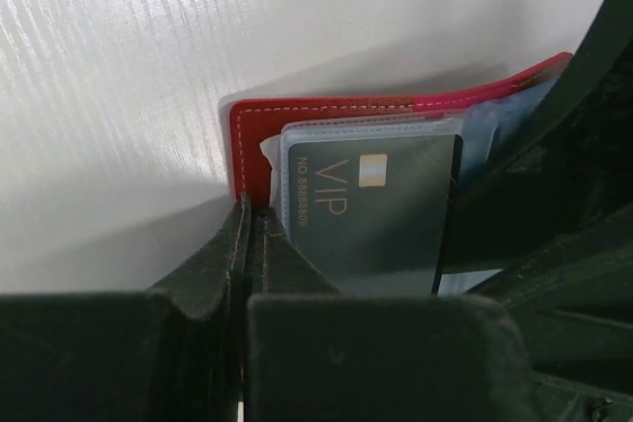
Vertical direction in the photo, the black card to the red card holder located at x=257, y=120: up.
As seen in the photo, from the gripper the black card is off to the right.
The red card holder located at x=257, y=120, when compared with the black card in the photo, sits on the left.
